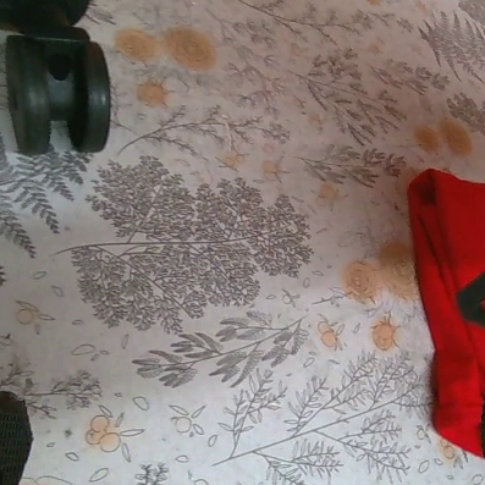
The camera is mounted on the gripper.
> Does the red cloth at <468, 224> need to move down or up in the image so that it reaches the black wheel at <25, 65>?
up
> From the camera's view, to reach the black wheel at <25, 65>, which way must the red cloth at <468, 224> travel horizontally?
left
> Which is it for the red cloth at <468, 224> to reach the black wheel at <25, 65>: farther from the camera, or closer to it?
closer
